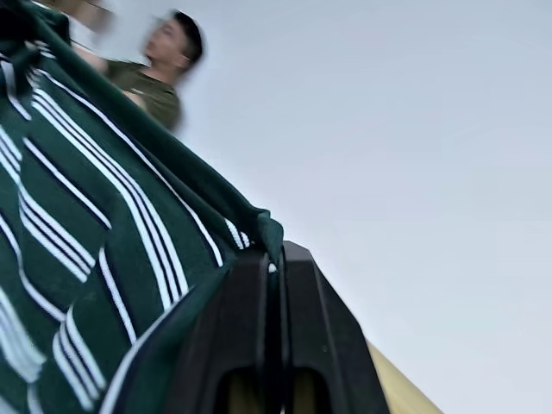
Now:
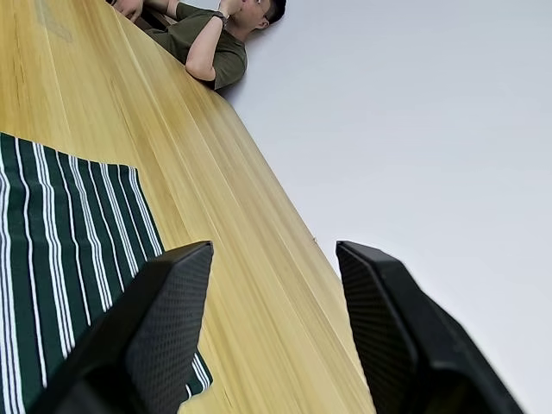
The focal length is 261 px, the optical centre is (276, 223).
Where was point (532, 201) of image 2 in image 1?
[478, 196]
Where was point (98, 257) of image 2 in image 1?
out of view
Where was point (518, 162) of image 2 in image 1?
[452, 160]
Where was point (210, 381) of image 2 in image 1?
out of view
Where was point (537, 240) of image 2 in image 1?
[496, 235]
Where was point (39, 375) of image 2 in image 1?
out of view
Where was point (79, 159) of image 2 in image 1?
out of view
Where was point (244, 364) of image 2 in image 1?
out of view
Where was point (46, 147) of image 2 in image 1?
out of view
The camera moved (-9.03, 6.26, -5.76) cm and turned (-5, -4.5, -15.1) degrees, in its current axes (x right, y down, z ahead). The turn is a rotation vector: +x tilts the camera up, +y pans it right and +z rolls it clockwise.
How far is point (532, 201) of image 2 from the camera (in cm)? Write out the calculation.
In image 1: (478, 196)
Lens distortion: small
Corrected for the turn = (478, 196) rotated by (5, 4.5, 15.1) degrees = (517, 231)
Disparity in y = 231 - 201 = 30 px
Pixels from centre = 231 - 223 = 8 px
Depth = (focal length * move down - pixels from centre * move ahead) / disparity = (261 * 6.26 - 8 * (-5.76)) / 30 = (1633.86 - (-46.08)) / 30 = 1679.94 / 30 = 56.0 cm
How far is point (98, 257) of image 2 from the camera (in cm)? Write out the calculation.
In image 1: out of view, so can't triangulate
Depth by eye ~ 26.1 cm
